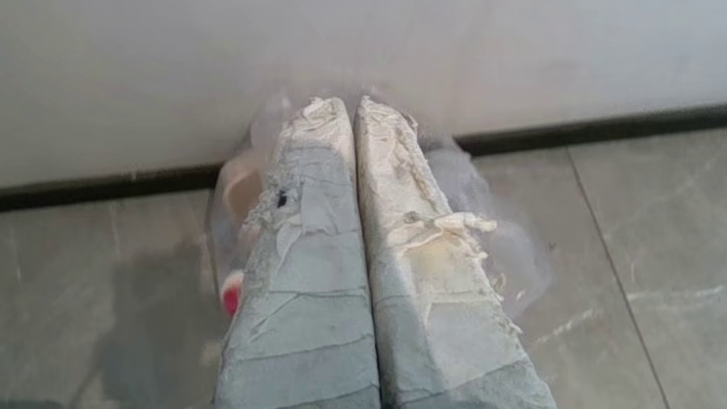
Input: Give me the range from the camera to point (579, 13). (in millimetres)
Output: 680
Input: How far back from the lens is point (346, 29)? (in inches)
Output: 25.0
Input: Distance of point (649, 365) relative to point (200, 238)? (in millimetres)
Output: 544
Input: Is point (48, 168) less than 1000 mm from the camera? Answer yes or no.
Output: yes
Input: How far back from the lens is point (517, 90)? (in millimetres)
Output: 783
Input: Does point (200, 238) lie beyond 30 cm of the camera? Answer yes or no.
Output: yes
